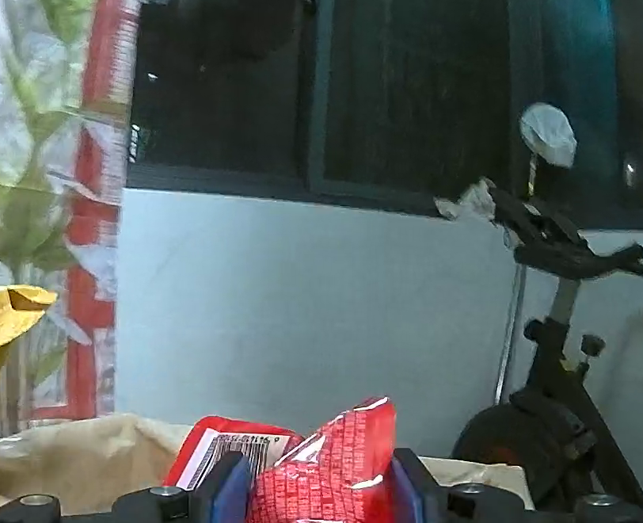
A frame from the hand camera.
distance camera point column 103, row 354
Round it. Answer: Somewhere near 3 feet.
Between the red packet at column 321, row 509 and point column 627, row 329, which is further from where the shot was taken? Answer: Point column 627, row 329 is farther.
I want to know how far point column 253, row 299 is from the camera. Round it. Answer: I'd say 4 feet.
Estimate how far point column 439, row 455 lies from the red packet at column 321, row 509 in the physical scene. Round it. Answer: They're about 5 feet apart.
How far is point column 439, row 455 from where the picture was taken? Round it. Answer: 5 feet.
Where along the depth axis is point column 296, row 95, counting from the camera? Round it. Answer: Roughly 5 feet from the viewpoint.
